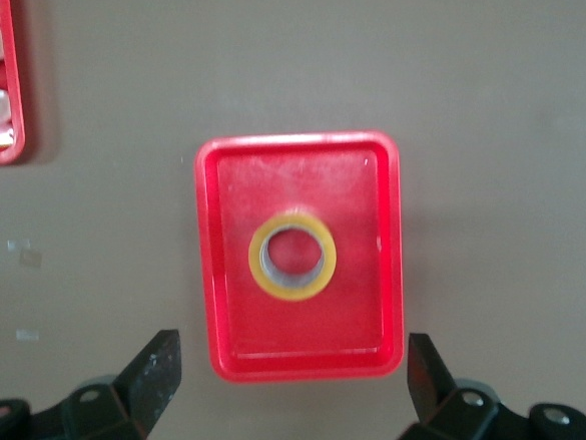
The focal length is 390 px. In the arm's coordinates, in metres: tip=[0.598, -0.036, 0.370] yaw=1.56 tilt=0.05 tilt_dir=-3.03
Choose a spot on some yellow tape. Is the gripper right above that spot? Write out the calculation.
Yellow tape: pixel (297, 220)
Going straight down, the gripper lands at: (313, 231)
Offset right in the picture ≈ -0.021 m
Offset up in the picture ≈ 0.015 m
Picture right, in the arm's axes = (cos(yaw), sin(yaw)) = (cos(1.56), sin(1.56)) = (0.011, 1.000)
Picture up, in the arm's axes = (-sin(yaw), cos(yaw)) = (-1.000, 0.011)
Move = offset right · picture right + offset up · picture up = -0.021 · (0.011, 1.000) + 0.015 · (-1.000, 0.011) = (-0.015, -0.021) m
New position = tip + move = (0.598, -0.036) + (-0.015, -0.021) = (0.583, -0.057) m
Distance to move = √((-0.015)² + (-0.021)²) = 0.026 m
Lined up (within 0.02 m)? 0.026 ≥ 0.02, so no
